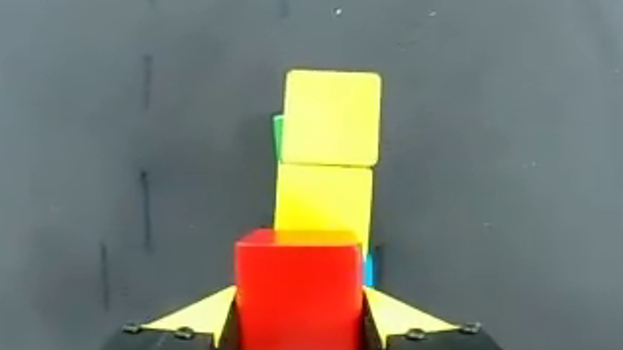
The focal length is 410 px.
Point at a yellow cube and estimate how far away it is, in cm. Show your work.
Position in the image: (330, 104)
Edges: (329, 165), (334, 71)
Apparent size = sqrt((334 - 329)**2 + (165 - 71)**2) = 94 px
Physical size ~ 3.1 cm
Depth = focal length * physical size / apparent size = 410 * 3.1 / 94 = 13.5 cm
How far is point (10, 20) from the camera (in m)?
0.254
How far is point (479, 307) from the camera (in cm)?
20.1
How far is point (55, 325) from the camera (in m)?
0.224
